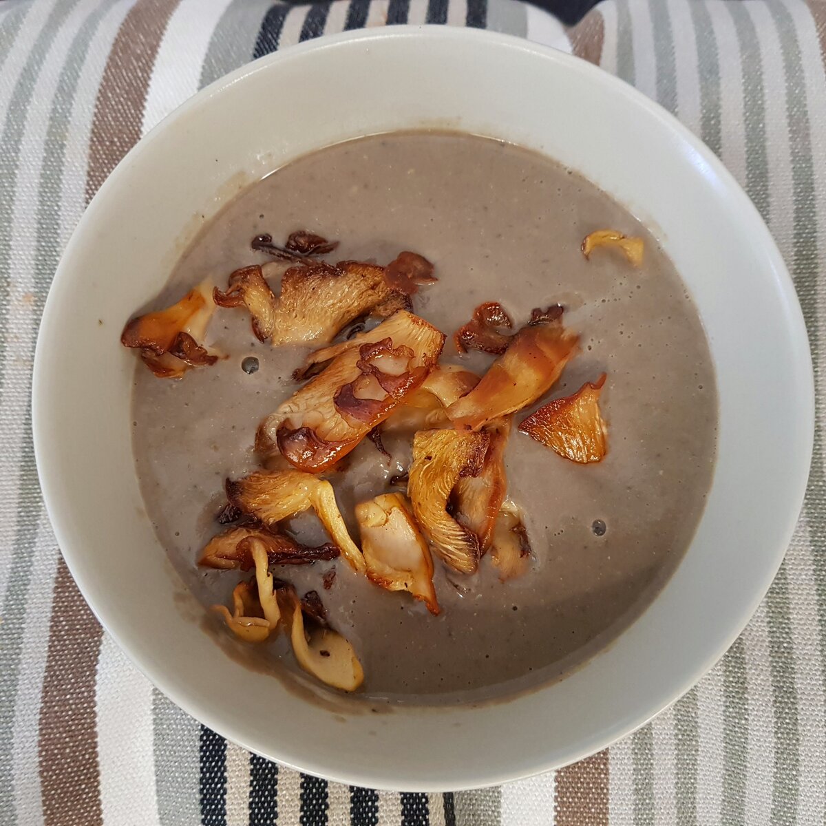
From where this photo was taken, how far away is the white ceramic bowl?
roughly 26 cm
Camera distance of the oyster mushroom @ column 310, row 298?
roughly 25 cm
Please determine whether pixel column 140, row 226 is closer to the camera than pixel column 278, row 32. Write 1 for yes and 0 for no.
1
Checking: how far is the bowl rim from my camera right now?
roughly 24 cm
